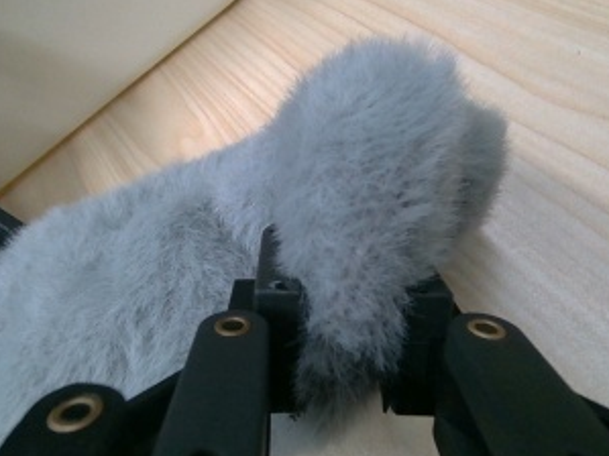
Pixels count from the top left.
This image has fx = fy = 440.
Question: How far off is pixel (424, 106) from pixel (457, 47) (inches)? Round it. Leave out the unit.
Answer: 5

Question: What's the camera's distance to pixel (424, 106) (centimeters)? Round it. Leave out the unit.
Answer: 8

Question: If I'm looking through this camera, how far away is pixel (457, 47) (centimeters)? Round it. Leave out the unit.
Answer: 20

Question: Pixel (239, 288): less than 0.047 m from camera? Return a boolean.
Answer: false

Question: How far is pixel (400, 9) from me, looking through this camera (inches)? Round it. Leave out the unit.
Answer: 9

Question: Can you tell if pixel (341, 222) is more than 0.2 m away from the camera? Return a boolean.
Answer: false

